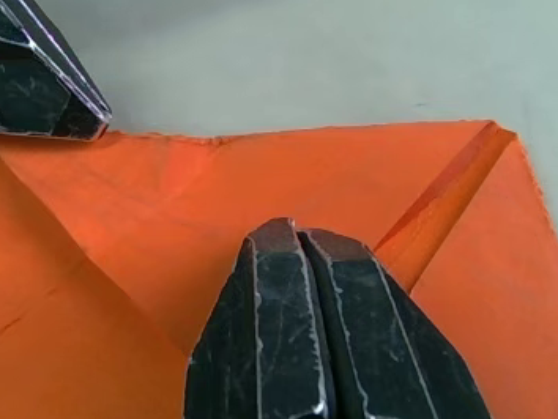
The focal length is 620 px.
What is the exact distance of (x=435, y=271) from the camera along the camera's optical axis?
0.339ft

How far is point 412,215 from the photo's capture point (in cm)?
11.1

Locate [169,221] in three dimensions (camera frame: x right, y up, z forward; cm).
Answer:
(-2.0, -0.2, 11.1)

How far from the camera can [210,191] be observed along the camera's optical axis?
0.113m

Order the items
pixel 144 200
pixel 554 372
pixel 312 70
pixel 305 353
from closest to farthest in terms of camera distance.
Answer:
pixel 305 353 → pixel 554 372 → pixel 144 200 → pixel 312 70

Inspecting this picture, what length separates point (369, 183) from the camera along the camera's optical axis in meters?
0.115

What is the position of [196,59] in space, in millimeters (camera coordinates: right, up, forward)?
(-20, 36, 144)

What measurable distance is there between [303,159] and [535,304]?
0.047 m

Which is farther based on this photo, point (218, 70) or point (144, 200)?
point (218, 70)

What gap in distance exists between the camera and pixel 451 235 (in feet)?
0.356

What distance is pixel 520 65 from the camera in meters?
0.140

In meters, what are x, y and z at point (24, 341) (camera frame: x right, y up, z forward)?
(-0.043, -0.022, 0.105)

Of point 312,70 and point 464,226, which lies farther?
point 312,70

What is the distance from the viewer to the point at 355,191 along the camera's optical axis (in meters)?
0.114

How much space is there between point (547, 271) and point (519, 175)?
0.069 feet

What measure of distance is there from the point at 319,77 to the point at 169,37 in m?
0.039

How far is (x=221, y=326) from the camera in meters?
0.071

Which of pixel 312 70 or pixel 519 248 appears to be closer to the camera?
pixel 519 248

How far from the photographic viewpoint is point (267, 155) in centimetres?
12.1

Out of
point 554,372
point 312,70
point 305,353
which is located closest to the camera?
point 305,353

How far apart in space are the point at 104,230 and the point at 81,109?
0.076ft
